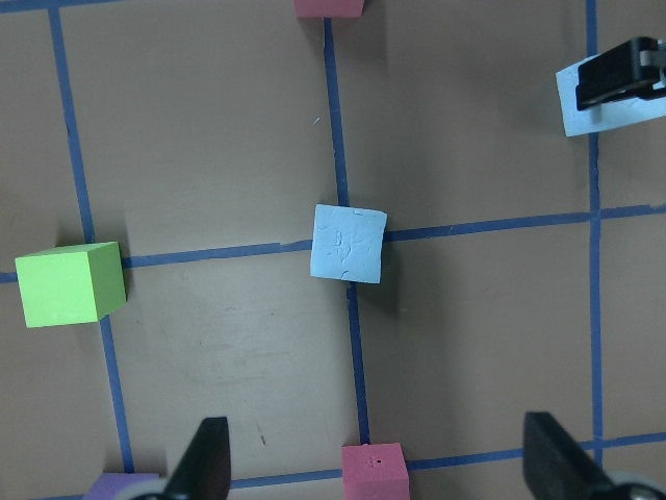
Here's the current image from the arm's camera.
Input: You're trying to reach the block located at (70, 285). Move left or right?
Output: Left, I think.
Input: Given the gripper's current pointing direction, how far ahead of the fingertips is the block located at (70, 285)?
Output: 23.8cm from the fingertips.
